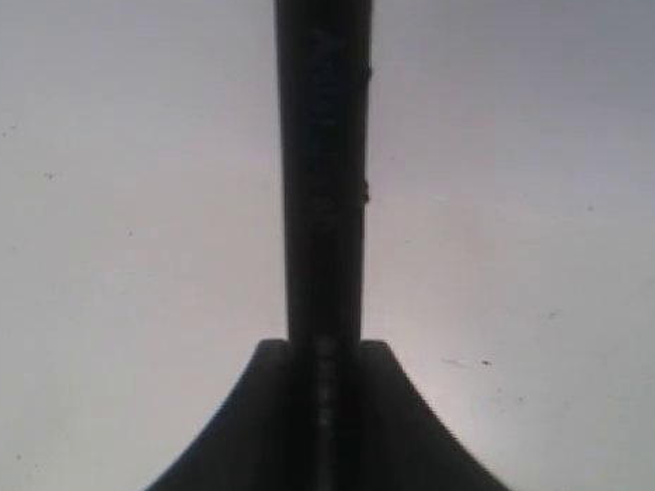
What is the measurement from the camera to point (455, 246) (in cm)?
15.1

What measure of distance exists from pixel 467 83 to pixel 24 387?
0.693 ft

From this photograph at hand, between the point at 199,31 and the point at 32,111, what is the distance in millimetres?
57

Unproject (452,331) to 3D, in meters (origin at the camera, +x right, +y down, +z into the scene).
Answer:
(0.030, 0.021, 0.168)

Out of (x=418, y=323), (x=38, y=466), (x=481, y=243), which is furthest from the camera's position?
(x=38, y=466)

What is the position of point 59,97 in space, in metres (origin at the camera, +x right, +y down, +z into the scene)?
(-0.064, -0.036, 0.164)

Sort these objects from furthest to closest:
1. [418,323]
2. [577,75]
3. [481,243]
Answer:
[418,323], [481,243], [577,75]

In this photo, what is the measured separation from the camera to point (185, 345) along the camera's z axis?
21.0 centimetres

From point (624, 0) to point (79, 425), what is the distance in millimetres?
237

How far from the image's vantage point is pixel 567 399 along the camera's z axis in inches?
6.68

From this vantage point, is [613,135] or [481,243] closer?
[613,135]

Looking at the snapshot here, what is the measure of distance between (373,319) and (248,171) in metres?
0.05

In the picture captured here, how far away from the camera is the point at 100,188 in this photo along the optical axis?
0.586 feet

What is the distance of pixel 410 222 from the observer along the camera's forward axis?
0.15 m

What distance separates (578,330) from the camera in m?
0.15

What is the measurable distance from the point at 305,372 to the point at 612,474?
0.389 ft

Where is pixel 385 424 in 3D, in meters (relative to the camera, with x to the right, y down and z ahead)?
(0.007, 0.022, 0.086)

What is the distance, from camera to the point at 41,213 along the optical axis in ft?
0.63

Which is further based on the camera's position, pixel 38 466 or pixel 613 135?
pixel 38 466

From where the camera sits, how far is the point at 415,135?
13.7 cm

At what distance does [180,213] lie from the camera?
0.17 metres

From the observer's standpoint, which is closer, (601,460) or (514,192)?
(514,192)

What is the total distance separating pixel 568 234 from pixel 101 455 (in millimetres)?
211
